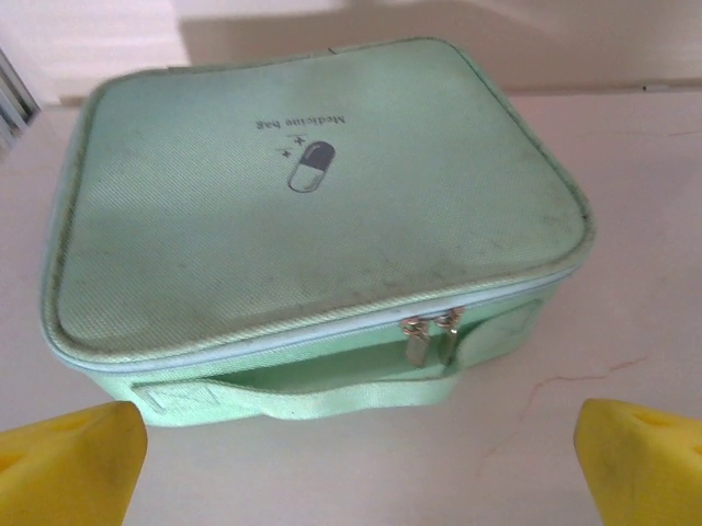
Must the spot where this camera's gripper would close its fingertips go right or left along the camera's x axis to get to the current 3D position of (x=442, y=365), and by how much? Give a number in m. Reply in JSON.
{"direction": "right", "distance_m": 0.040}

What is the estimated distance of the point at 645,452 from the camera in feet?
0.24

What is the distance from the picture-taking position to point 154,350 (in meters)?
0.17

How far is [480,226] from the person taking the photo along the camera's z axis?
0.640 ft

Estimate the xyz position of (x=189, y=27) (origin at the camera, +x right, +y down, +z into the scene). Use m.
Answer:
(-0.152, -0.220, 0.400)

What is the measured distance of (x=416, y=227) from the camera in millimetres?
197

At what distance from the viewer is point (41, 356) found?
25.9cm

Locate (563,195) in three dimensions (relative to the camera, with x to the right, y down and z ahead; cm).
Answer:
(10.2, -3.2, 20.6)

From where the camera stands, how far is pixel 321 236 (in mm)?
197

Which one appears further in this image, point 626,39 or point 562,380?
point 626,39

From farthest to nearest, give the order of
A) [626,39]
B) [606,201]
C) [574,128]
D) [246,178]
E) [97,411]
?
1. [626,39]
2. [574,128]
3. [606,201]
4. [246,178]
5. [97,411]

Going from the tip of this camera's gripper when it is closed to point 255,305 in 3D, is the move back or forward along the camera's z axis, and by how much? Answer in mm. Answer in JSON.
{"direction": "forward", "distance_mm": 82}

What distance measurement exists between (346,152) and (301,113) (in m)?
0.05

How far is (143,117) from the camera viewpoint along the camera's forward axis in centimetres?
26.0

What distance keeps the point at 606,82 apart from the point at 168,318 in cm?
49.4

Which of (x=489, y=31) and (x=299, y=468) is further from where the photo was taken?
(x=489, y=31)

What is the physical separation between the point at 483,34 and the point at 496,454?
37.6 cm

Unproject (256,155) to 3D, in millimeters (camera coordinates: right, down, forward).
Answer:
(-52, -59, 236)

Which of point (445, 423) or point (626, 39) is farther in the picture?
point (626, 39)

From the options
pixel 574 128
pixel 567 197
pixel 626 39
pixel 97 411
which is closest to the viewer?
pixel 97 411

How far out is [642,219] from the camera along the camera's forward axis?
0.32m

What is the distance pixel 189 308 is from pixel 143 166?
0.337ft

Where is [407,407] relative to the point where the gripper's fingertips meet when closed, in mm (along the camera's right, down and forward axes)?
(29, 45, 143)

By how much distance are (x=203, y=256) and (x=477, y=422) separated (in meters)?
0.17

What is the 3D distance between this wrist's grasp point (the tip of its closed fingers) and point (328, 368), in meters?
0.09

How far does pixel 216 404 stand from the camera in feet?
0.70

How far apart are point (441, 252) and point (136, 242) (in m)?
0.14
